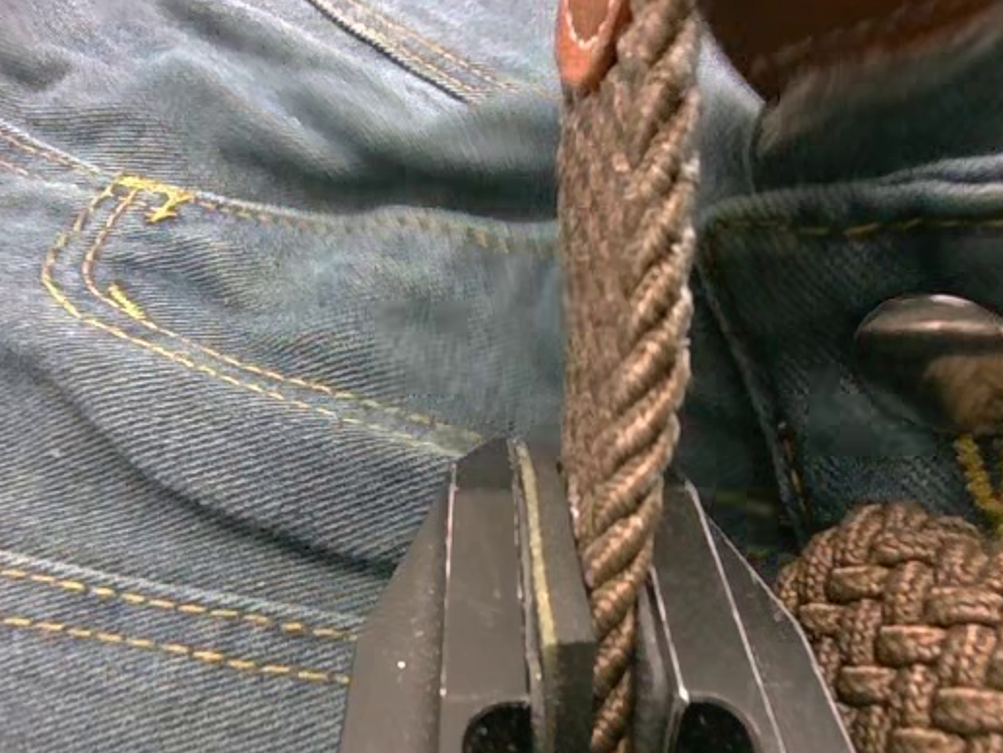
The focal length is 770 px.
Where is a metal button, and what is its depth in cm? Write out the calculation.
Pixel: (945, 365)
Edges: (947, 295), (947, 431)
Span in the image = 431 − 295 = 136 px
Actual span ≈ 1.5 cm
Depth = focal length × actual span ÷ span in the image = 770 × 1.5 ÷ 136 = 8.5 cm
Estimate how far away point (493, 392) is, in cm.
11.2
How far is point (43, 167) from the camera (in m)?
0.14
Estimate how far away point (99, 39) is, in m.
0.17
